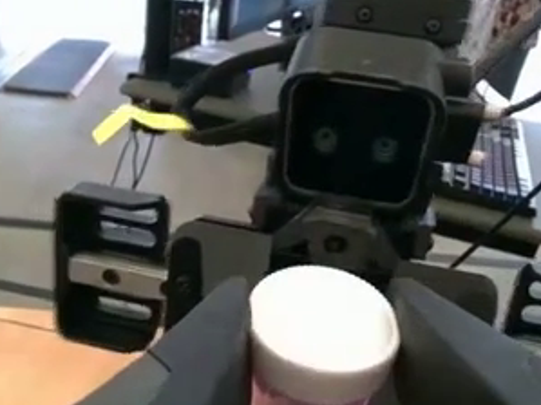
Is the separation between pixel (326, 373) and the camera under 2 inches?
No
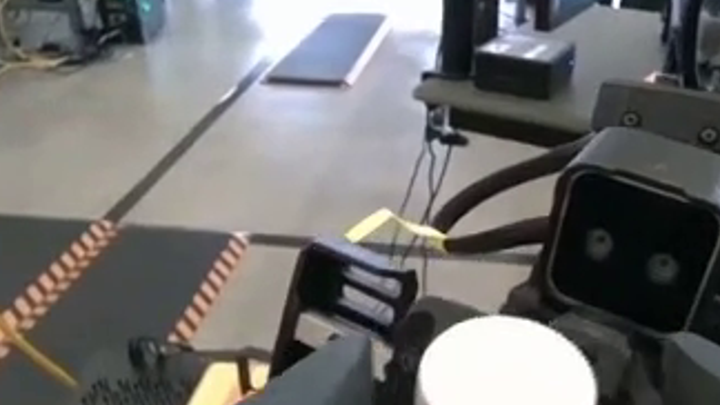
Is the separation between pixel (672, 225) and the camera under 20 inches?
Yes
